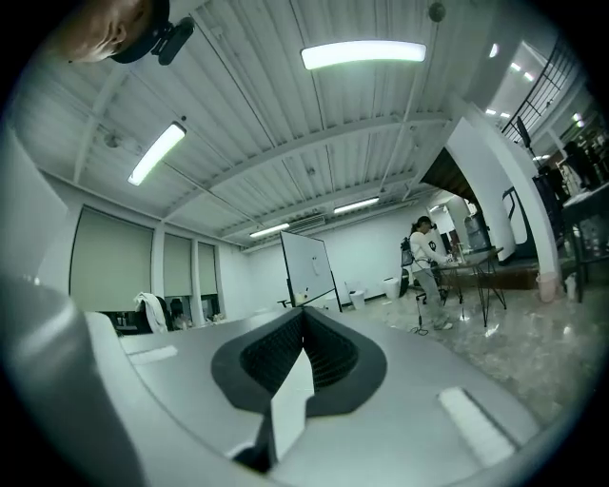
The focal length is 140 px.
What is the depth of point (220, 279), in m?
3.872
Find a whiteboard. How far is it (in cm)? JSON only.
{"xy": [307, 266], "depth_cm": 195.4}
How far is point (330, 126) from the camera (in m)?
1.701
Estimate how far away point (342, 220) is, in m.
4.536
